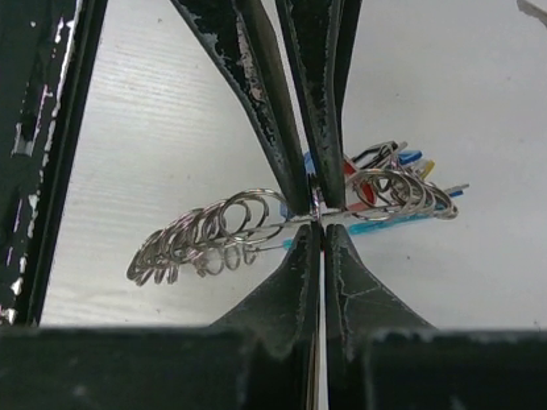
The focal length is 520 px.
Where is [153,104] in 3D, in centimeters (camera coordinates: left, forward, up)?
(7.3, 32.2, 6.2)

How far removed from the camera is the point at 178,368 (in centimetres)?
3.4

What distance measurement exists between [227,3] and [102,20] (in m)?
0.246

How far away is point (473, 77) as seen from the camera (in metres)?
0.329

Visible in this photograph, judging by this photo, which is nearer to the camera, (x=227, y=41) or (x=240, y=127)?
(x=227, y=41)

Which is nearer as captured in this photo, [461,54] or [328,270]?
[328,270]

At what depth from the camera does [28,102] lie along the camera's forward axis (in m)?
0.318

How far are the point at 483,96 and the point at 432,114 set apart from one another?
0.038 meters

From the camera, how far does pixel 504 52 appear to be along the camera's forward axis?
1.085 feet

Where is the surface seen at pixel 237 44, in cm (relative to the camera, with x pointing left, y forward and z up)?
(0.8, 11.4, 3.6)

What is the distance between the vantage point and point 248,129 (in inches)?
12.73

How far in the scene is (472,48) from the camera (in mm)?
330

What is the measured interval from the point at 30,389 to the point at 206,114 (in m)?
0.298

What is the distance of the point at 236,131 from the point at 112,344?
29.3 centimetres

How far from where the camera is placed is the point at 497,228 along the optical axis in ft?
1.066

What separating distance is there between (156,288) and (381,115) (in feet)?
0.574

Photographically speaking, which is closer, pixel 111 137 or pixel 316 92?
pixel 316 92

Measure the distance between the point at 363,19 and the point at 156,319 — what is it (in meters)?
0.228

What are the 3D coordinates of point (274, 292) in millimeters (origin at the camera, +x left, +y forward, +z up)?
(0, 95, -16)

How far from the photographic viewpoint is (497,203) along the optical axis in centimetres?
32.5

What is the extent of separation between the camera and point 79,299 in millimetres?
315
